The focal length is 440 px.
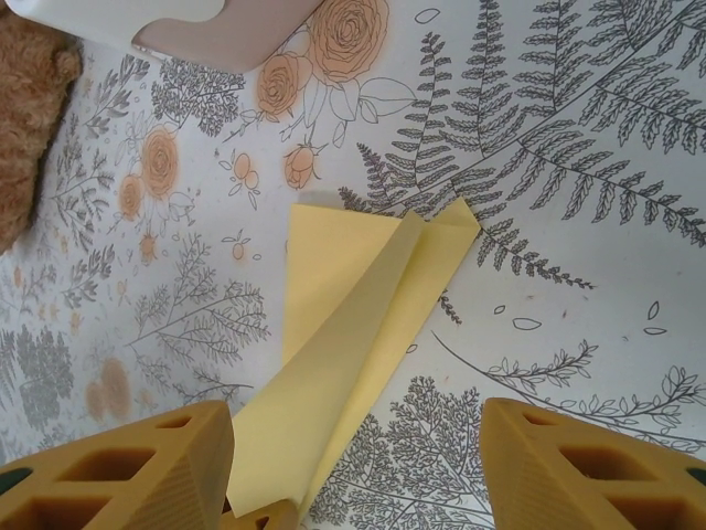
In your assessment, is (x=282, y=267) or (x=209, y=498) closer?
(x=209, y=498)

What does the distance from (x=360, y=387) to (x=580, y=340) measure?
0.275 ft

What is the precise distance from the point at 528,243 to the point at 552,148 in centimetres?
2.9

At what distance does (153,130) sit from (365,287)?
0.609 ft

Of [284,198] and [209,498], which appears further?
[284,198]

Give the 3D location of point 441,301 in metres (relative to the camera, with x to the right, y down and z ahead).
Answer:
(0.031, 0.013, 0.154)

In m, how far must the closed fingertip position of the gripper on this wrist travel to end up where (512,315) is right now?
0.070

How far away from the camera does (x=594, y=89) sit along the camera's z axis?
121 millimetres

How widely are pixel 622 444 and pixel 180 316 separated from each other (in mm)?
238

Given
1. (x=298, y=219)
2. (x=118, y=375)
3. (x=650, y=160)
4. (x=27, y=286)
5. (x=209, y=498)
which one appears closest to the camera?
(x=209, y=498)

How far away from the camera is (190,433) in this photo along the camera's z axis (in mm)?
75

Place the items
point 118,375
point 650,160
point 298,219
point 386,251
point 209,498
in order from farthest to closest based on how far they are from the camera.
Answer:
point 118,375
point 298,219
point 386,251
point 650,160
point 209,498

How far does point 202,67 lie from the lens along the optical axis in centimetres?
22.7

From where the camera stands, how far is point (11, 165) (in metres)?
0.326

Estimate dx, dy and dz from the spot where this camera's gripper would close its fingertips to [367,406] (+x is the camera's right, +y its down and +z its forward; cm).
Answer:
(0.5, 2.3, 8.2)

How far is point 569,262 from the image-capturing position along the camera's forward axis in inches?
5.05

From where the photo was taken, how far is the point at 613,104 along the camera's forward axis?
118 mm

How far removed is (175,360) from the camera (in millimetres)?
264

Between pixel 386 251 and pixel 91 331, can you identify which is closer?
pixel 386 251

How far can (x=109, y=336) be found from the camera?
0.317 metres

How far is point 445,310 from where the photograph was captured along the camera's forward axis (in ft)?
0.504

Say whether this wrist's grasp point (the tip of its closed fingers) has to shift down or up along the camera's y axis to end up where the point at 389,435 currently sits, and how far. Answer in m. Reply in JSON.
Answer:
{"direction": "down", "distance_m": 0.034}

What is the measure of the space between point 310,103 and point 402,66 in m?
0.045

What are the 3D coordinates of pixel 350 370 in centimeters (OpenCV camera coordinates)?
(-0.1, 4.0, 16.3)

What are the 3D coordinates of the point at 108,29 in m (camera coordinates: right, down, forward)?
(-0.083, -0.080, 0.146)

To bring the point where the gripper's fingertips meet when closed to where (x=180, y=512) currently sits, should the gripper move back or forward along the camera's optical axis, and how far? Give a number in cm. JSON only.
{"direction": "back", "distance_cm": 2.4}

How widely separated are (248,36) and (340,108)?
0.047m
